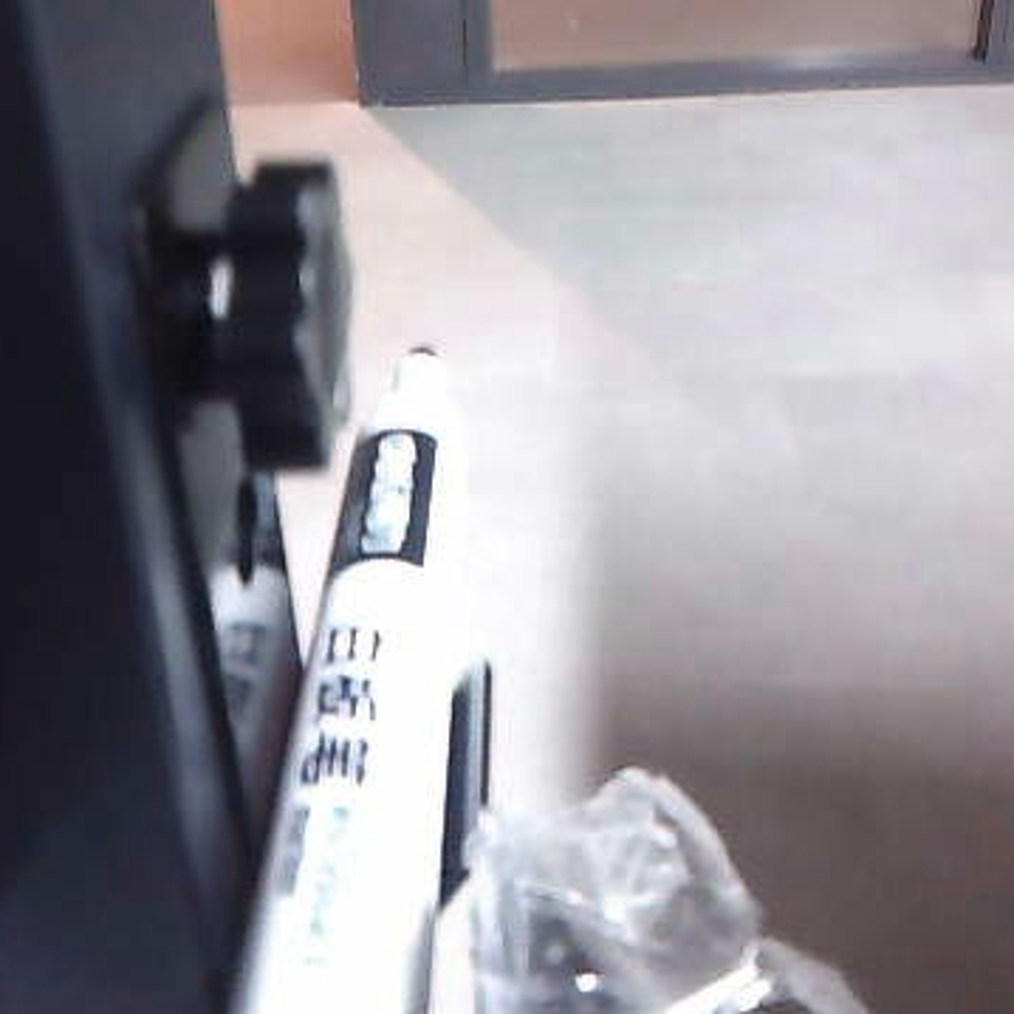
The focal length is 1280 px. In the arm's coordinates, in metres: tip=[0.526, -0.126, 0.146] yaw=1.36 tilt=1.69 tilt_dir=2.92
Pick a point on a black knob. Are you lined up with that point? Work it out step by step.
Black knob: at (278, 314)
Going straight down, the gripper lands at: (229, 854)
Error right in the image ≈ 0.008 m
Error up in the image ≈ 0.007 m
Image right, in the arm's axes = (cos(yaw), sin(yaw)) = (cos(1.36), sin(1.36)) = (0.209, 0.978)
Image up, in the arm's axes = (-sin(yaw), cos(yaw)) = (-0.978, 0.209)
Move = error right * image right + error up * image up = 0.008 * (0.209, 0.978) + 0.007 * (-0.978, 0.209) = (-0.005, 0.009) m
Target = tip + move = (0.526, -0.126) + (-0.005, 0.009) = (0.521, -0.117) m
Distance to move = sqrt((-0.005)^2 + 0.009^2) = 0.010 m
Lined up (within 0.02 m)? 0.010 < 0.02, so yes
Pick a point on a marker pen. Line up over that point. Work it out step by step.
Marker pen: at (348, 727)
Going straight down, the gripper lands at: (229, 854)
Error right in the image ≈ 0.008 m
Error up in the image ≈ 0.018 m
Image right, in the arm's axes = (cos(yaw), sin(yaw)) = (cos(1.36), sin(1.36)) = (0.209, 0.978)
Image up, in the arm's axes = (-sin(yaw), cos(yaw)) = (-0.978, 0.209)
Move = error right * image right + error up * image up = 0.008 * (0.209, 0.978) + 0.018 * (-0.978, 0.209) = (-0.016, 0.012) m
Target = tip + move = (0.526, -0.126) + (-0.016, 0.012) = (0.510, -0.114) m
Distance to move = sqrt((-0.016)^2 + 0.012^2) = 0.02000 m
Lined up before the move (within 0.02 m)? 0.02000 >= 0.02, so no
